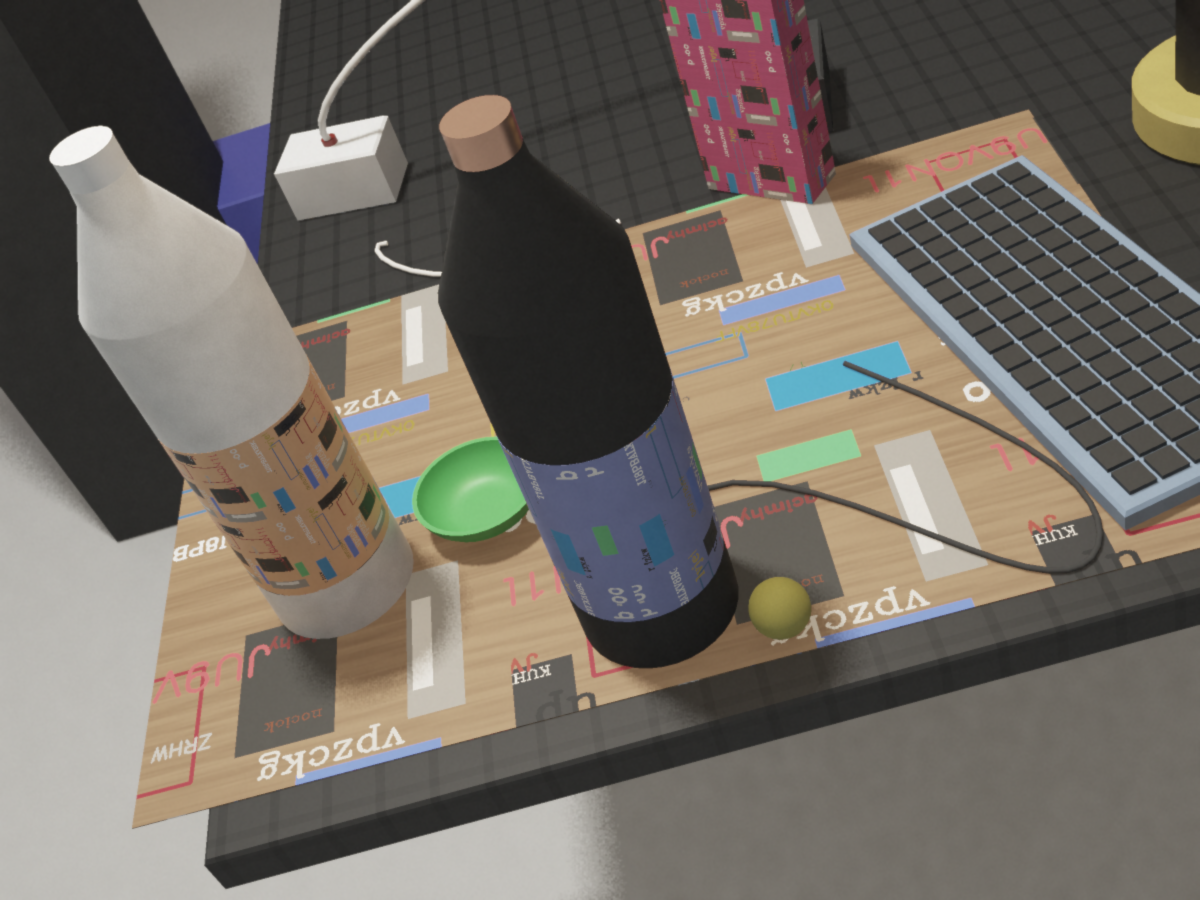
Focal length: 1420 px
depth to the ball near (x=779, y=608) = 28.1 inches
depth of the keyboard near (x=1059, y=328) = 32.2 inches
distance camera to the bowl near (x=469, y=493) = 34.4 inches
camera-to-spot at (x=827, y=540) distance = 30.5 inches
Euclidean distance the bowl near (x=469, y=493) to the ball near (x=779, y=608) = 9.4 inches
the spot at (x=702, y=439) range from camera = 33.7 inches
